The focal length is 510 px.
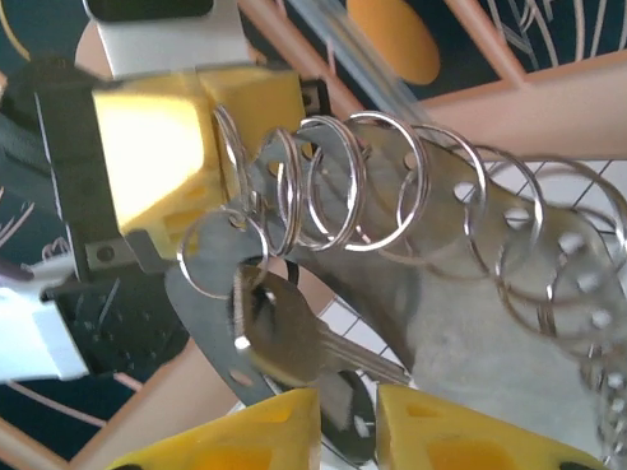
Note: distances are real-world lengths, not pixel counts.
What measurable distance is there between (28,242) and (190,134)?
702 millimetres

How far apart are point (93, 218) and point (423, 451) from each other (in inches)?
5.72

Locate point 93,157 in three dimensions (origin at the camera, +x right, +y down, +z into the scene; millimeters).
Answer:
(-73, -26, 170)

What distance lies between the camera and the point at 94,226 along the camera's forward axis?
177 millimetres

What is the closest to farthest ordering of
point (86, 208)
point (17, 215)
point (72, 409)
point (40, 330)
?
point (86, 208), point (40, 330), point (17, 215), point (72, 409)

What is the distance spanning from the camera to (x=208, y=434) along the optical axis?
0.240ft

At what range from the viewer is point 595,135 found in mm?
556

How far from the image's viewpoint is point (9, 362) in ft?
0.930

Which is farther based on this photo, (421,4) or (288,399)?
(421,4)

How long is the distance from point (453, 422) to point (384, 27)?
724 mm

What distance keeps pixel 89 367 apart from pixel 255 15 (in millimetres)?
628

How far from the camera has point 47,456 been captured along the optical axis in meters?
0.744

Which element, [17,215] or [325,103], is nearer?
[325,103]

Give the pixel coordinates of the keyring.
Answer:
[465, 324]

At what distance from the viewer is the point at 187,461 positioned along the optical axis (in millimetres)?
68

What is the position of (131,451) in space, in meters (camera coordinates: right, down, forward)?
(-0.275, 0.328, 0.777)

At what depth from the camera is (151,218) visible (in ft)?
0.389

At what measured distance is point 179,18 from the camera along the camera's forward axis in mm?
173
